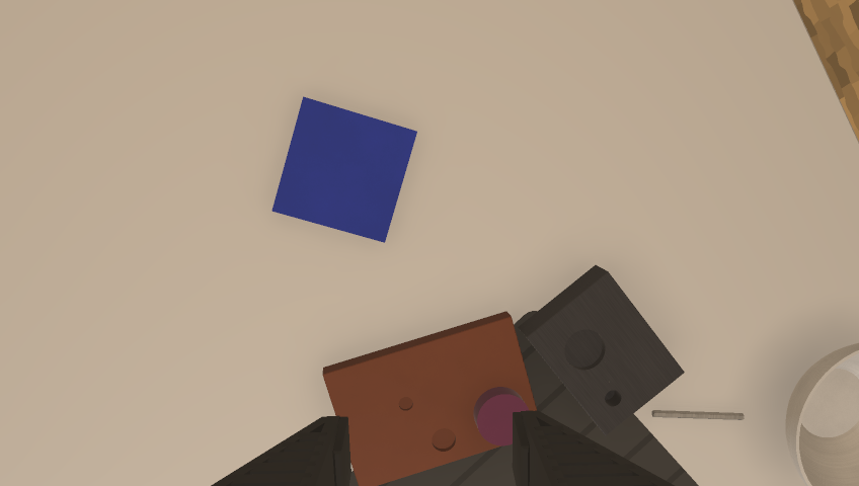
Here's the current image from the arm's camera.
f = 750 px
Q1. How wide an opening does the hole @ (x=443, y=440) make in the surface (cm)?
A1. 1.7

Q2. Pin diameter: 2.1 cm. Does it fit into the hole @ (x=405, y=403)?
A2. no

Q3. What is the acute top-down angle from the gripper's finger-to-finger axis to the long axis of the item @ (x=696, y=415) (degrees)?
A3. 6

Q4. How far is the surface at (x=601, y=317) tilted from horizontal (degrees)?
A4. 0

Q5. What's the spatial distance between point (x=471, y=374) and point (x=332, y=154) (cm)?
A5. 17.5

